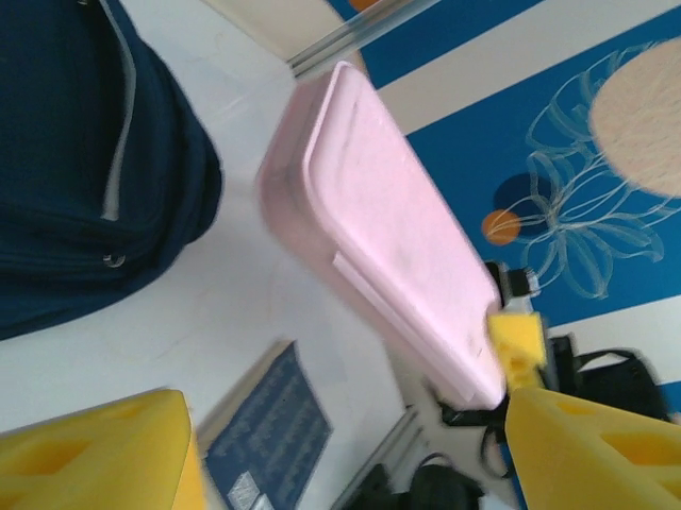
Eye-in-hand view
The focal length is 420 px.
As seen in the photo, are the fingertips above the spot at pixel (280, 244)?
No

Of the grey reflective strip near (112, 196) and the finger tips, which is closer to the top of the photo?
The grey reflective strip near (112, 196)

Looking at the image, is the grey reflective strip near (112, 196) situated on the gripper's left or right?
Left

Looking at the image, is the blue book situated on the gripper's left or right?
Left

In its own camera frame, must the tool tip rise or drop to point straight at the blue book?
Down

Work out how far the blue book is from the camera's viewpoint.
0.404 metres

